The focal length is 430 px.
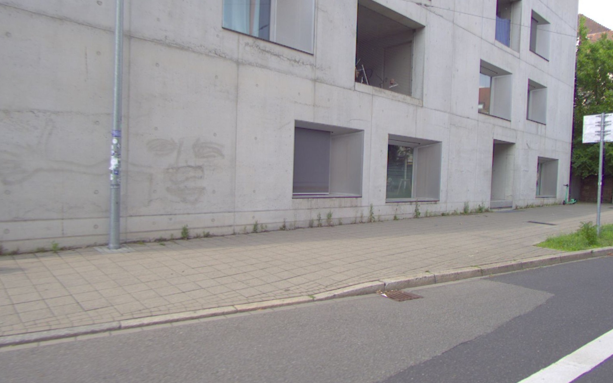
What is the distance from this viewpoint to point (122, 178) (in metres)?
8.02

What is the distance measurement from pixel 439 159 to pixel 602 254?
6.64 metres

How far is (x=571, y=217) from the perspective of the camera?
16638 mm

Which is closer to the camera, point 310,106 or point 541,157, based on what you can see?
point 310,106

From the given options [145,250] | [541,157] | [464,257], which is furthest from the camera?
[541,157]

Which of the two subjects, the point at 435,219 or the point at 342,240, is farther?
the point at 435,219

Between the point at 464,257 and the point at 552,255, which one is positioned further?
the point at 552,255

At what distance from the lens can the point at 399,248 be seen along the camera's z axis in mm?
8652

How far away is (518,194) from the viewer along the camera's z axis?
2045 cm

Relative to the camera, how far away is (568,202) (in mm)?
25088

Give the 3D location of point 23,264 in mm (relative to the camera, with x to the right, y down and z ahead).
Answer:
(-4113, 1025, 6228)

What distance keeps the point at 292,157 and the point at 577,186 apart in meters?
25.7

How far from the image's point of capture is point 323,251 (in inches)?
317

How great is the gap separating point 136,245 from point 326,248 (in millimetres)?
3519

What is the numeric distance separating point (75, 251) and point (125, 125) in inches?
92.7

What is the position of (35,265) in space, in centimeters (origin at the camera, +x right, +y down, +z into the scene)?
(-396, 104, 626)

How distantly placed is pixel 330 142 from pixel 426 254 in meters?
5.10

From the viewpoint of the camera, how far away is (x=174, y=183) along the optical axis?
8.70 meters

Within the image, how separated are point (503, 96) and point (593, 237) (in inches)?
422

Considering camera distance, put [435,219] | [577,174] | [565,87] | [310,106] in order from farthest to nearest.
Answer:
[577,174] > [565,87] > [435,219] > [310,106]

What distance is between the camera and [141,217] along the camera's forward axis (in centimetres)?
831

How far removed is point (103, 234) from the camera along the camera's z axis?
7836mm

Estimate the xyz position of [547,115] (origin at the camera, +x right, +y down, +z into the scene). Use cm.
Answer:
(1285, -393, 2270)
